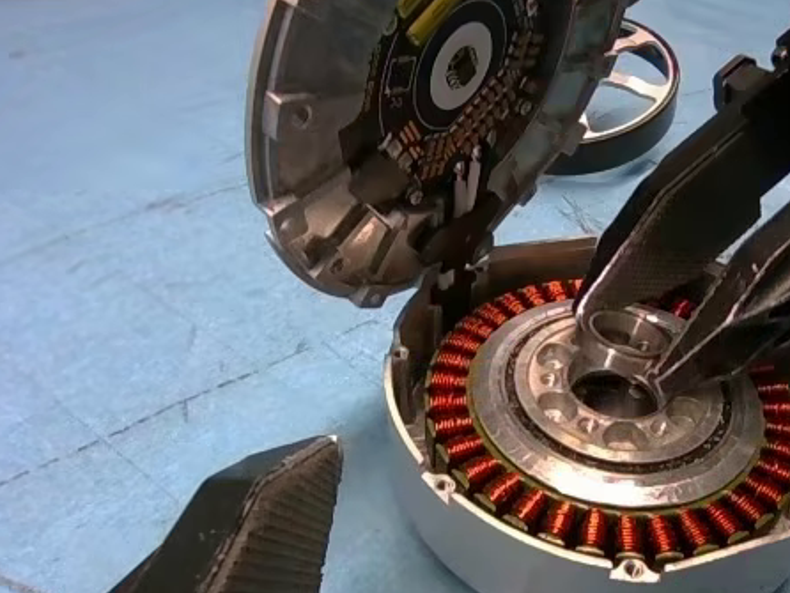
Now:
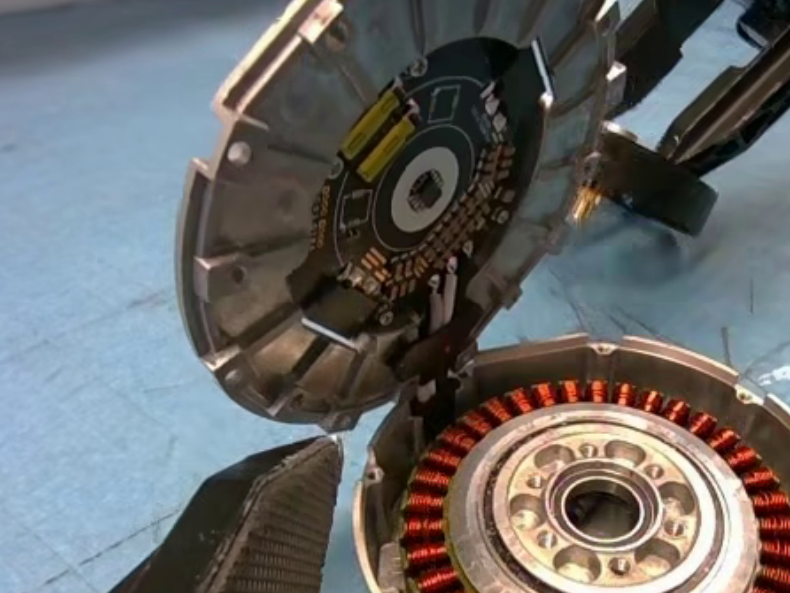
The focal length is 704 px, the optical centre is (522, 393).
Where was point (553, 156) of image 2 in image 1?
[576, 50]
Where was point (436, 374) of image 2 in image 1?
[456, 263]
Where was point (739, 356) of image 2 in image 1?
hidden
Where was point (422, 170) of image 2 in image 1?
[461, 45]
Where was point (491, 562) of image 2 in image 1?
[516, 429]
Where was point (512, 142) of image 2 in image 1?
[541, 29]
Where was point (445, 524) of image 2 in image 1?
[469, 400]
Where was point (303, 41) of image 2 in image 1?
out of view
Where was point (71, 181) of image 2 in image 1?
[82, 90]
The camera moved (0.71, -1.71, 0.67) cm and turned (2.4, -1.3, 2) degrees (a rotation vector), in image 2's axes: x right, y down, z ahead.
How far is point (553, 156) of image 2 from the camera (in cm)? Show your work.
Match in image 1: (576, 50)
Lens distortion: small
With the camera's turn undone = (576, 50) rotated by (-2.4, 1.3, -2) degrees = (580, 83)
Parallax in y = 83 - 156 = -73 px
Pixels from centre = 83 - 393 = -310 px
Depth = (focal length · move down - pixels from centre · move ahead) / parallax = (704 · (-1.71) - (-310) · 0.67) / (-73) = (-1203.84 - (-207.7)) / (-73) = -996.14 / (-73) = 13.6 cm
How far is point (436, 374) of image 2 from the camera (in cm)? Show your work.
Match in image 1: (456, 263)
Lens distortion: small
With the camera's turn undone = (456, 263) rotated by (-2.4, 1.3, -2) degrees = (469, 296)
Parallax in y = 296 - 374 = -78 px
Pixels from centre = 296 - 393 = -97 px
Depth = (focal length · move down - pixels from centre · move ahead) / parallax = (704 · (-1.71) - (-97) · 0.67) / (-78) = (-1203.84 - (-64.99)) / (-78) = -1138.85 / (-78) = 14.6 cm
